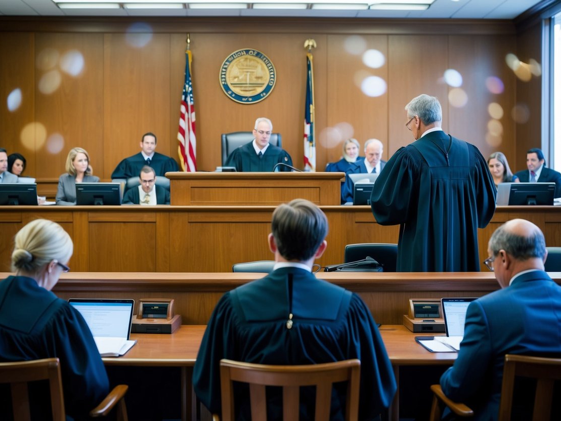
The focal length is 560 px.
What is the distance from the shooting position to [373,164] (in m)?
7.18

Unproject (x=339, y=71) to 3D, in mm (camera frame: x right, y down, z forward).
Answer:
(863, -2052, 8215)

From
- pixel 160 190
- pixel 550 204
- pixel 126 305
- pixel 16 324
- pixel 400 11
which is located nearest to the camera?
pixel 16 324

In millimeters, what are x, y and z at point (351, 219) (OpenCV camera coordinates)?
(600, 79, 4699)

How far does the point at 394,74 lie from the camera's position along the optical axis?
8249 millimetres

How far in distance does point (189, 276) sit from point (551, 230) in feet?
11.3

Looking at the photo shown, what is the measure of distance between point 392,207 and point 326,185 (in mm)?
1708

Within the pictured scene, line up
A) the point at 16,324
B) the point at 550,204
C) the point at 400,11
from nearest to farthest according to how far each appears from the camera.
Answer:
the point at 16,324 → the point at 550,204 → the point at 400,11

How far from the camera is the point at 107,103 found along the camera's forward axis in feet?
26.7

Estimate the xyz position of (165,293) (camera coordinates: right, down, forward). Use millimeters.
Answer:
(-511, 368, 2474)

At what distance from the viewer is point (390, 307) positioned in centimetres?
249

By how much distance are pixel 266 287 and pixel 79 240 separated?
3533mm

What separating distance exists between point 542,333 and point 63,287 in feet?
6.22

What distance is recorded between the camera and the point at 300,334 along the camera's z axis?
1586mm

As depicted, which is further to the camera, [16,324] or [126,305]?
[126,305]

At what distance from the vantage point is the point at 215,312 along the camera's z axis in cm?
168

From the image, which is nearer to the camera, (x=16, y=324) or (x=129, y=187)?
(x=16, y=324)

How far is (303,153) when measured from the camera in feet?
27.1

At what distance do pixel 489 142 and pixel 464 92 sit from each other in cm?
83

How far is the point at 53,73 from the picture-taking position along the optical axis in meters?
8.06

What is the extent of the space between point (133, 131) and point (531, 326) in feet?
24.0

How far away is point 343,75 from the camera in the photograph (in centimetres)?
822

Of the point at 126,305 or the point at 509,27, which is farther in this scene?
the point at 509,27
